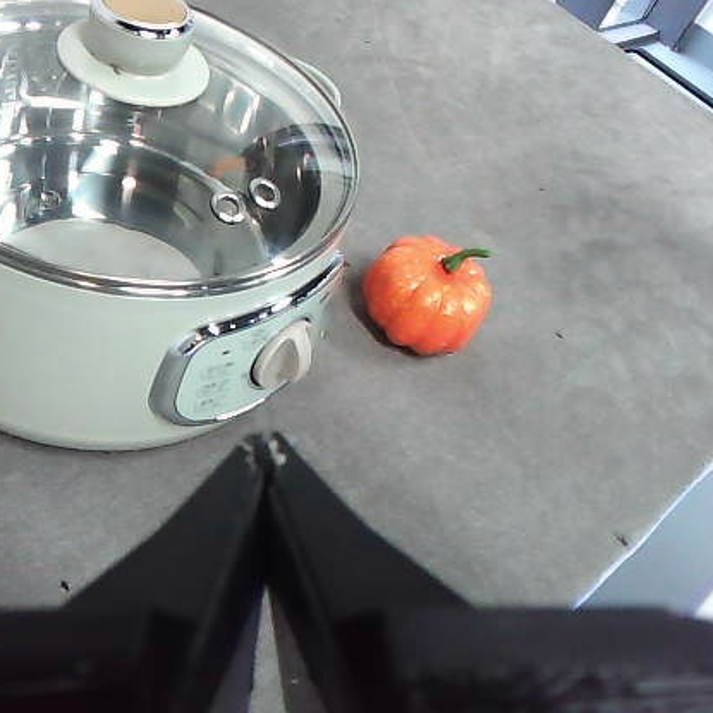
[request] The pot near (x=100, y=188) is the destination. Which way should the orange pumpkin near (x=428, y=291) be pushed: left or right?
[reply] left
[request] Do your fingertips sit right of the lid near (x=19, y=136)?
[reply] yes
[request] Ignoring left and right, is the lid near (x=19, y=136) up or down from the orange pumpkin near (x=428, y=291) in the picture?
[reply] up
